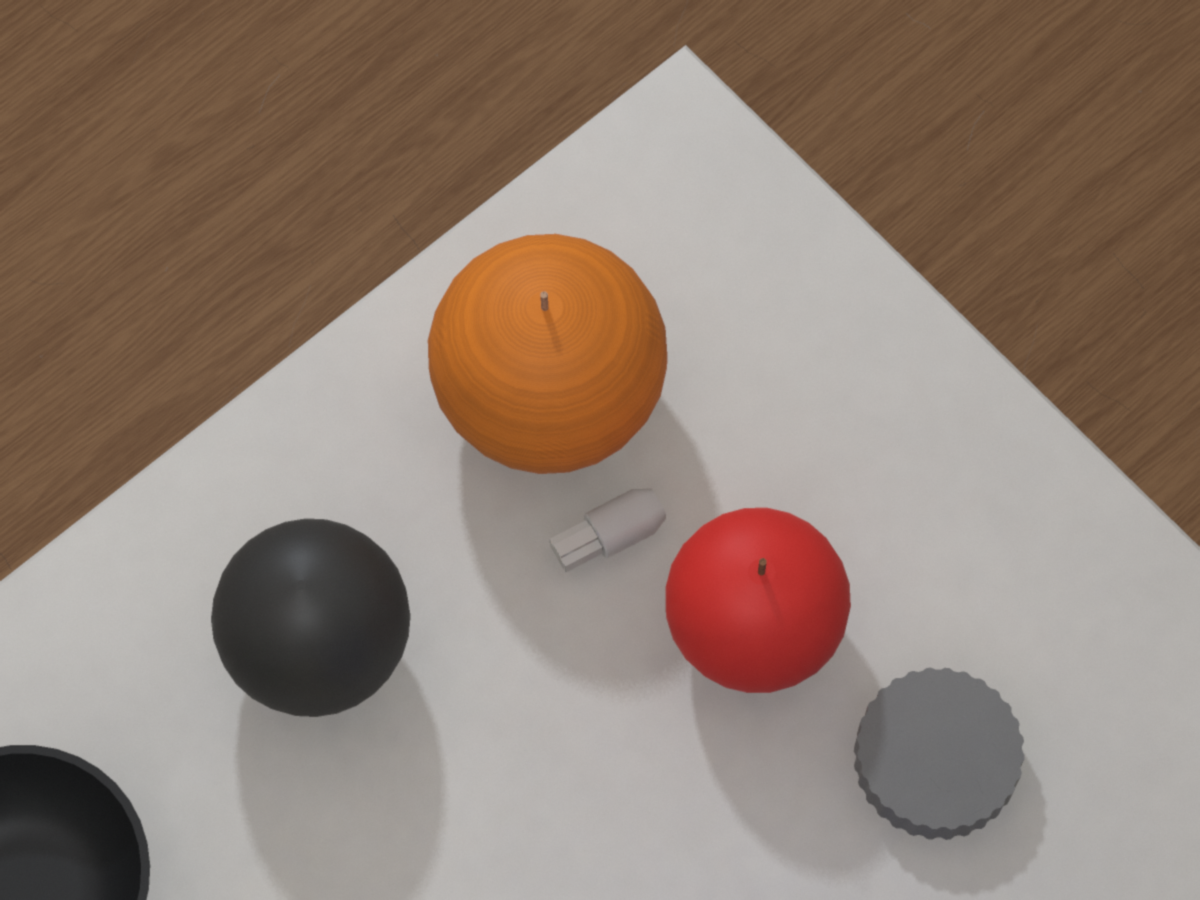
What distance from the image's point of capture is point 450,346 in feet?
3.124

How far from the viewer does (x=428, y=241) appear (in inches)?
73.32

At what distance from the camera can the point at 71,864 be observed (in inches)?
37.29

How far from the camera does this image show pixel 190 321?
1842 millimetres

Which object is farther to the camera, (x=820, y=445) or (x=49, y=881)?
(x=820, y=445)

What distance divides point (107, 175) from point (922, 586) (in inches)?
40.41

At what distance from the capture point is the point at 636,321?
0.952m

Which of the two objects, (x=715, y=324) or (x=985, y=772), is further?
(x=715, y=324)

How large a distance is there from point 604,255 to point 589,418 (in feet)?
0.193

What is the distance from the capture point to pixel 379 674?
3.065 ft

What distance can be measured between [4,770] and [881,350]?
1.124ft

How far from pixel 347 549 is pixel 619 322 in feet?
0.390

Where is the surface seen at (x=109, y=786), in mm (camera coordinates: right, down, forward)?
(-163, 112, 934)

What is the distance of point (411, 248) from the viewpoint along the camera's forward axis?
1861mm

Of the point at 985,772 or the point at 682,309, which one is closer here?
the point at 985,772

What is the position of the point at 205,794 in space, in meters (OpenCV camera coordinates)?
(-0.135, 0.118, 0.960)

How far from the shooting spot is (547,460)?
959 mm

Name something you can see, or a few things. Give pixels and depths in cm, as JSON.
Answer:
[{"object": "ball", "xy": [310, 617], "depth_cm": 91.5}]
